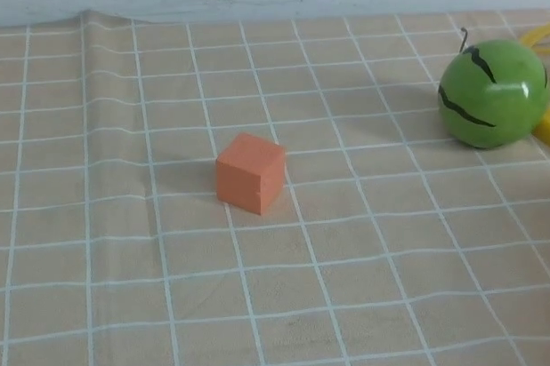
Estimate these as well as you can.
Given the green round fruit @ (496, 79) and the orange cube @ (250, 161), the object that is smaller in reality is the orange cube.
In this picture, the green round fruit @ (496, 79) is positioned, with respect to the orange cube @ (250, 161), to the right.
In image terms, the vertical direction the green round fruit @ (496, 79) must move to reach the orange cube @ (250, 161) is down.
